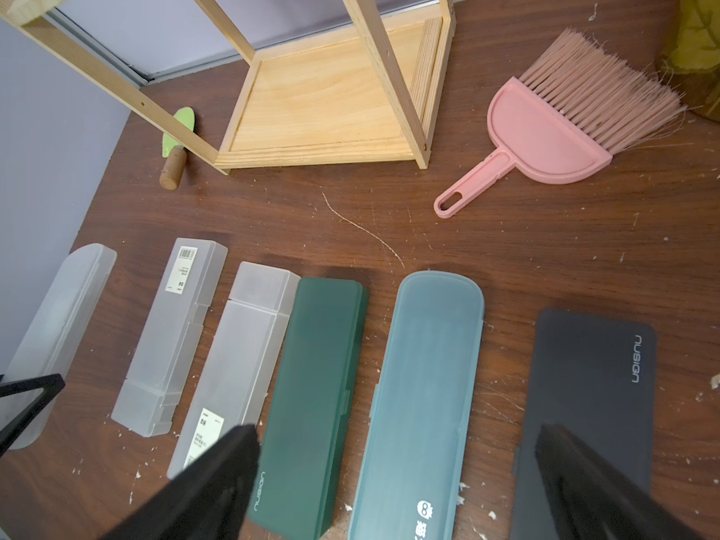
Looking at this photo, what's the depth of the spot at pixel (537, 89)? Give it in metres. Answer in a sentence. The distance between the lens and the spot at pixel (537, 89) is 0.278 metres.
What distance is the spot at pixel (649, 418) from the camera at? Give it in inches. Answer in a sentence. The depth of the spot at pixel (649, 418) is 6.6 inches.
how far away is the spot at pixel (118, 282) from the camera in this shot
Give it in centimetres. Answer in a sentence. The spot at pixel (118, 282) lies at roughly 51.3 centimetres from the camera.
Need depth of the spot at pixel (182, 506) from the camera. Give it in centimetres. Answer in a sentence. Seen from the camera, the spot at pixel (182, 506) lies at a depth of 6.9 centimetres.
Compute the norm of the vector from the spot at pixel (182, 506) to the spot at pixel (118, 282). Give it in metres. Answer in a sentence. The direct distance between the spot at pixel (182, 506) and the spot at pixel (118, 282) works out to 0.563 metres.
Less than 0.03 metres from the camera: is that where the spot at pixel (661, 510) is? no
